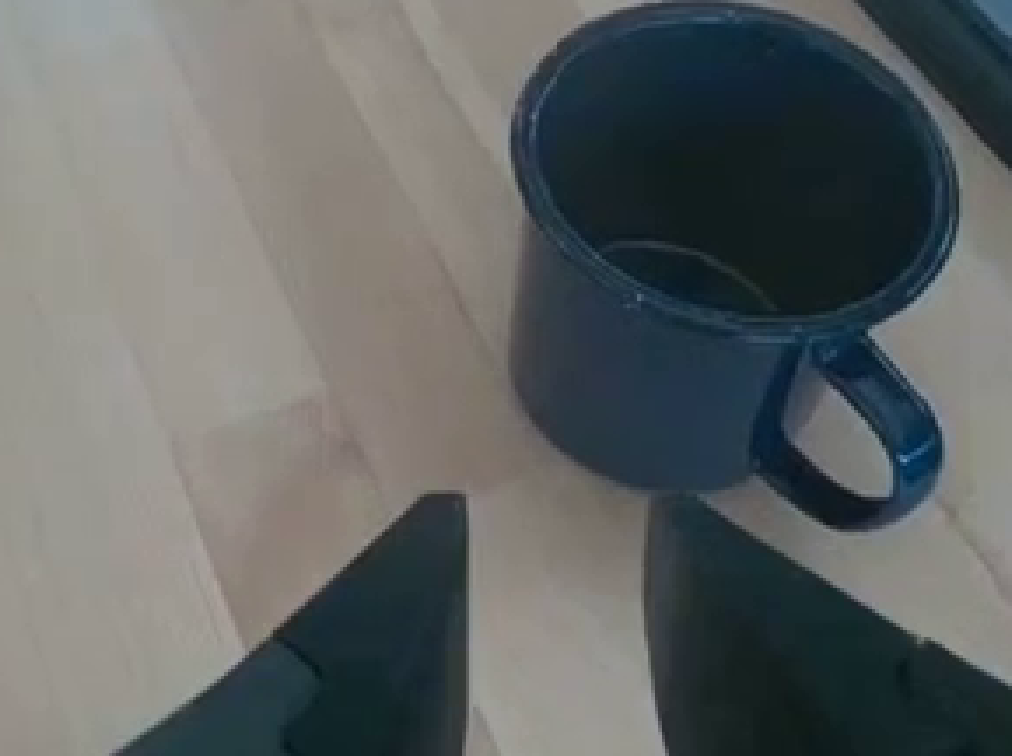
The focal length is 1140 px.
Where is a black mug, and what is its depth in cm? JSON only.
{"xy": [737, 180], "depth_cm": 31.8}
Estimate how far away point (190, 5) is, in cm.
40.4
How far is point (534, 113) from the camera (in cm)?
26.4
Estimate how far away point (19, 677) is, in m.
0.28
